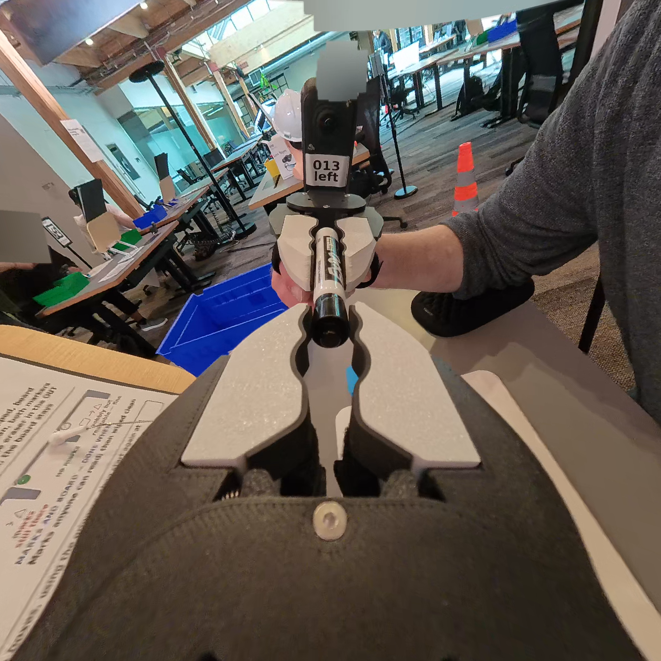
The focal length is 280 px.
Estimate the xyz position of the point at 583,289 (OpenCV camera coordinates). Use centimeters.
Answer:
(119.6, -19.6, 131.2)

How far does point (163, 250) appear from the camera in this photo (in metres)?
2.506

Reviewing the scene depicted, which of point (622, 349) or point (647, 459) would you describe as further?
point (622, 349)

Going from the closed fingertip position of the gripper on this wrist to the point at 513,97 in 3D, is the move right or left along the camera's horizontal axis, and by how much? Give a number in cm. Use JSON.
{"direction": "right", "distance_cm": 206.7}

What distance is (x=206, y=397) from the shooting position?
78 mm

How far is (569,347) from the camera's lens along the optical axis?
35.7 centimetres

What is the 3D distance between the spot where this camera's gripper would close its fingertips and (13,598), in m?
0.258

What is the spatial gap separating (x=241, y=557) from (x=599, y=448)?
371 mm

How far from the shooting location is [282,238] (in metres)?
0.199

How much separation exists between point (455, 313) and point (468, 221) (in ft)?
0.450

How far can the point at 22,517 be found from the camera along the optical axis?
0.626ft

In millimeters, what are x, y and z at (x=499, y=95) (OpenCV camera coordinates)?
(2207, -3082, 3632)

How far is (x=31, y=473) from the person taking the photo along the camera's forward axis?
0.683 feet

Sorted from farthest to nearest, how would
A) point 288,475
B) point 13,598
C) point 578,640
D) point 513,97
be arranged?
point 513,97, point 288,475, point 13,598, point 578,640

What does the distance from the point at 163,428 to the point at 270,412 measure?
0.026 metres

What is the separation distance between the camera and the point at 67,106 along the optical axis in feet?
16.142

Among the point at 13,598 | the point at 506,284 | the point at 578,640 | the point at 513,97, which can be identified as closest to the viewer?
the point at 578,640

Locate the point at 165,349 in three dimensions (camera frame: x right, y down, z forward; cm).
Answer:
(-33.4, 3.9, 56.0)

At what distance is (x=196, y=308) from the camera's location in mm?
692

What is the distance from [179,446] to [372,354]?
0.061 metres

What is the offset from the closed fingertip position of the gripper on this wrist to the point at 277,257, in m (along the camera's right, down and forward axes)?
(-0.045, -0.050, 0.087)

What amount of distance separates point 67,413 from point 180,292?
3.513m

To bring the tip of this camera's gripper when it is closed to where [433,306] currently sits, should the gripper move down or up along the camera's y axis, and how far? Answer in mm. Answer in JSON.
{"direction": "up", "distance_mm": 30}

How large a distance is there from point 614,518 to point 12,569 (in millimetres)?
447

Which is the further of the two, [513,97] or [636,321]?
[513,97]

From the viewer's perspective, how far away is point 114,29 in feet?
14.754

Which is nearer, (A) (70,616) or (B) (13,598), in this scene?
(A) (70,616)
